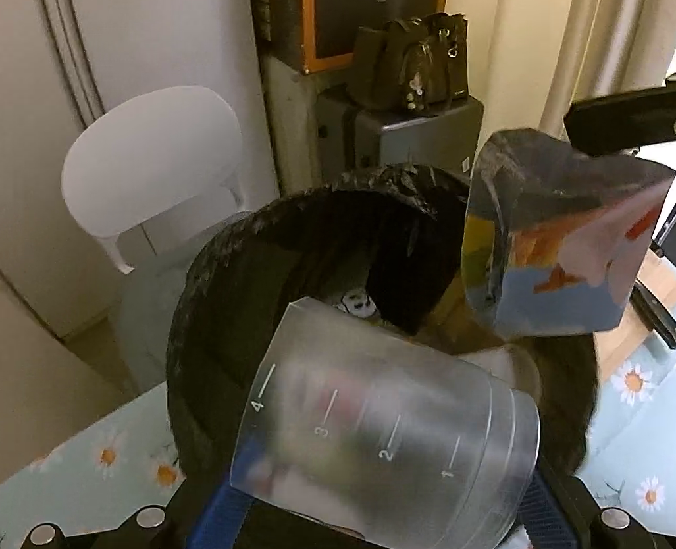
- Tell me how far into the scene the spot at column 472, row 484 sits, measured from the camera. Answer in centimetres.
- 8 centimetres.
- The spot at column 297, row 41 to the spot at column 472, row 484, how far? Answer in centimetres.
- 104 centimetres.
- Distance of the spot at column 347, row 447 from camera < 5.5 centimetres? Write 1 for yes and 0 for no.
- 0
